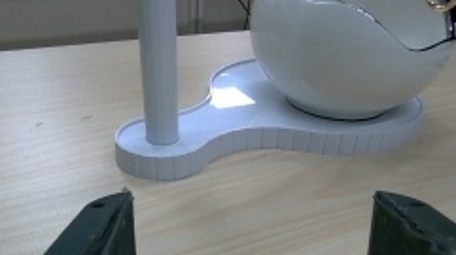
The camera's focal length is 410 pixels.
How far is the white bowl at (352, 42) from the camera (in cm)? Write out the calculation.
True size: about 12.1 cm
Edge pixels: (252, 41), (453, 41)
Size in pixels = 453 - 252 = 201 px
Depth = focal length * true size / size in pixels = 410 * 12.1 / 201 = 24.7 cm
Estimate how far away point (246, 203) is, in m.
0.217
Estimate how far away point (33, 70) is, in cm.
38.0
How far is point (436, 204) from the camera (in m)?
0.223
